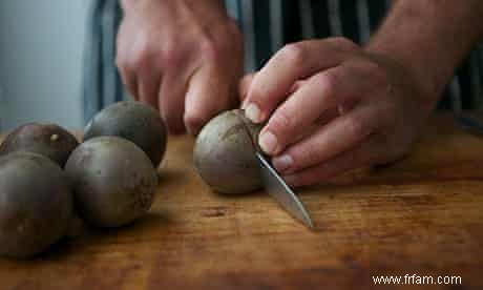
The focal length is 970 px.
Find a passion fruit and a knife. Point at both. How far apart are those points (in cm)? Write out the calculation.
Passion fruit: pixel (111, 181), depth ≈ 57.5 cm
Knife: pixel (278, 184), depth ≈ 61.4 cm
Gap in the image plane ≈ 10.1 cm
Depth gap = 61.4 − 57.5 = 3.9 cm
Distance = √(gap in the image plane² + depth gap²) = √(10.1² + 3.9²) = 10.8 cm
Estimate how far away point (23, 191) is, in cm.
53.7
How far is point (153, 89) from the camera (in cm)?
78.6
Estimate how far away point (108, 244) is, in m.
0.57
